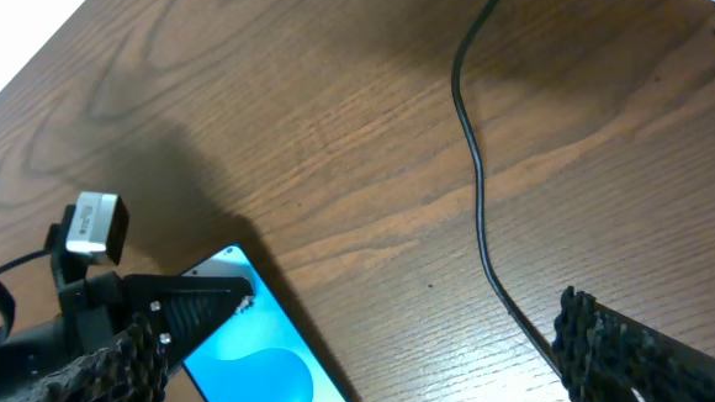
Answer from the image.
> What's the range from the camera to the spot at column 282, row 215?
30.7 cm
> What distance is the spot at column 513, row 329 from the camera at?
24.9 cm
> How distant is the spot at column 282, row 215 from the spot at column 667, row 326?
24.9 cm
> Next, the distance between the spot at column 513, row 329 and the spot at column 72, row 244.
28.0 cm
